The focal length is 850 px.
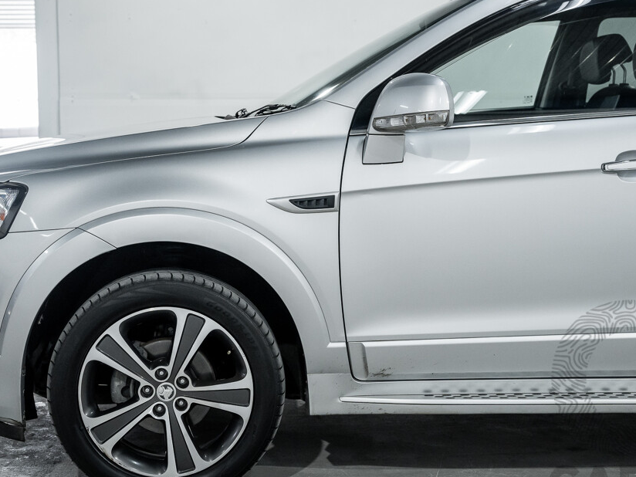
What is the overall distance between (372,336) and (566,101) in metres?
0.92

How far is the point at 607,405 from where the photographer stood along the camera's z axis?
2.52 metres

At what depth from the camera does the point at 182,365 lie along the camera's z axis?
2.51 meters

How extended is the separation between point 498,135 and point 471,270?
0.40m

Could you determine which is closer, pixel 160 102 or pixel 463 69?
pixel 463 69

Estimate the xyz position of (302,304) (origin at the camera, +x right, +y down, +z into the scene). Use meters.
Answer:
(-0.05, 0.19, 2.47)

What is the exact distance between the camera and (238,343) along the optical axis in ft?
8.19

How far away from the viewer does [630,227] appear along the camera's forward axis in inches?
96.5

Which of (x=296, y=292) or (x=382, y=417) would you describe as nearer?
(x=296, y=292)

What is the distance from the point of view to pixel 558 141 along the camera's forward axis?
247cm

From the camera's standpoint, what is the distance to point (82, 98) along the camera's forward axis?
5.93m

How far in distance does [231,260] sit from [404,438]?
1.12m

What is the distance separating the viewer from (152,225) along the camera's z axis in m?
2.43

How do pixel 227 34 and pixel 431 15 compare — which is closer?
pixel 431 15

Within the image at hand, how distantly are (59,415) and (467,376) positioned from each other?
121 cm

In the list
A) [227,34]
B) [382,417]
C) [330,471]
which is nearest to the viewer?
[330,471]

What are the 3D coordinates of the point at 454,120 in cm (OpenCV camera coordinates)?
(40, -35, 251)

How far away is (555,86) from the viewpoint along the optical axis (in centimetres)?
267

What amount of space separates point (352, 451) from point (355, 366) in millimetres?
694

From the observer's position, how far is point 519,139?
247 cm

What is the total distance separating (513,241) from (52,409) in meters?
1.44

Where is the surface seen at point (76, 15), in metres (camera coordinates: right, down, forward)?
(-1.68, -1.56, 5.86)

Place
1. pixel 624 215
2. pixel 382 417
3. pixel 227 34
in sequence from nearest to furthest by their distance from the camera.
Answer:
pixel 624 215 < pixel 382 417 < pixel 227 34
